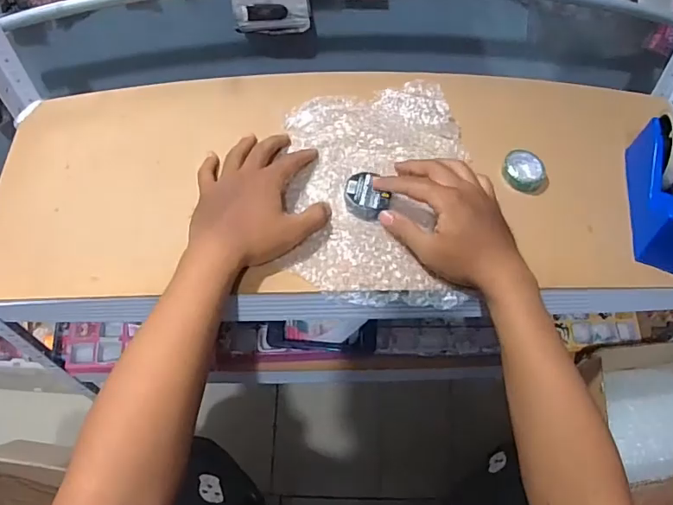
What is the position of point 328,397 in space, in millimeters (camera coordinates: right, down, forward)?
(-14, 316, 1139)

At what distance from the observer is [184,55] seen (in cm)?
77.3

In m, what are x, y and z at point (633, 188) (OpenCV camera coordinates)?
(0.341, -0.080, 0.538)

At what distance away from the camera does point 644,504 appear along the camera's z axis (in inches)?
21.70

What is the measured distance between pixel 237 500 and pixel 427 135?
1.617ft

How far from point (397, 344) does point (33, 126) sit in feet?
1.788

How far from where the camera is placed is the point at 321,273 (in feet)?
1.598

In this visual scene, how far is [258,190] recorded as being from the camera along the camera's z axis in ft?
1.587

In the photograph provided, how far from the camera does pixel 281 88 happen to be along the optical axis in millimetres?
606

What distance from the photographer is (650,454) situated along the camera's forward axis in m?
0.618

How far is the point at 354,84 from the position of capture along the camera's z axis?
23.95 inches

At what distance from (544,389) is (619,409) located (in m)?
0.372

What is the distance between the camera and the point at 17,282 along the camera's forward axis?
46.8 cm

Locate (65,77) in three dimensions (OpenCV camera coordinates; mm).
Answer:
(-451, -316, 800)

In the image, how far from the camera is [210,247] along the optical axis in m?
0.440
